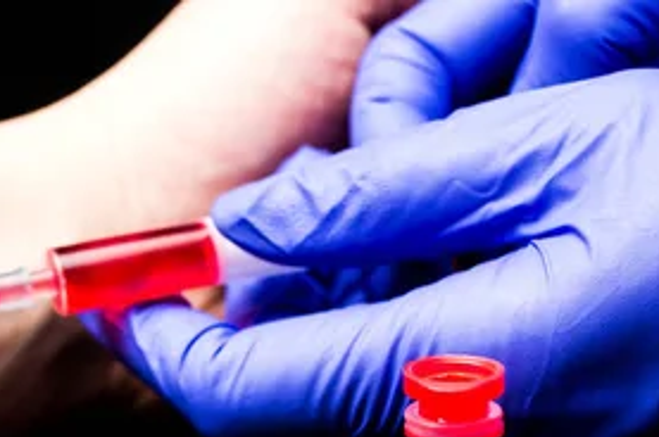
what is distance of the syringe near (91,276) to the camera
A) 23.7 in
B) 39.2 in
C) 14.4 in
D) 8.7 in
C
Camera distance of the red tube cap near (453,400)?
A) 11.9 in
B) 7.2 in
A
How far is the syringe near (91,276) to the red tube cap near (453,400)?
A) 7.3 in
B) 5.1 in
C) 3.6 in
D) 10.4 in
C
